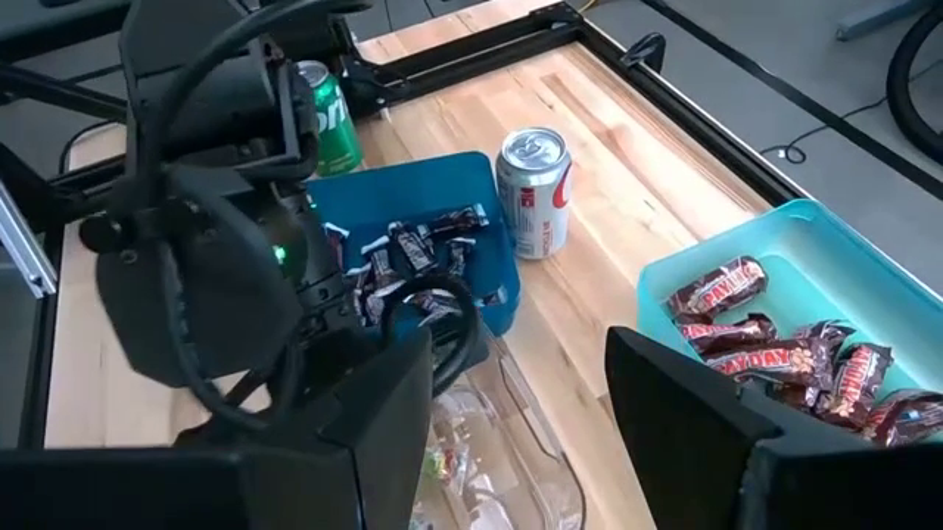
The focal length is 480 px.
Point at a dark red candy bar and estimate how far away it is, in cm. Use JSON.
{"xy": [731, 284], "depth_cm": 41.2}
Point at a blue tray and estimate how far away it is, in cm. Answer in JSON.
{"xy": [407, 192], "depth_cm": 50.3}
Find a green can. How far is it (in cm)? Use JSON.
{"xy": [339, 142], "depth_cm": 53.6}
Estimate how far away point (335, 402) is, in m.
0.069
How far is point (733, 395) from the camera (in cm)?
7.1
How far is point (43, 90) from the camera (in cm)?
47.7
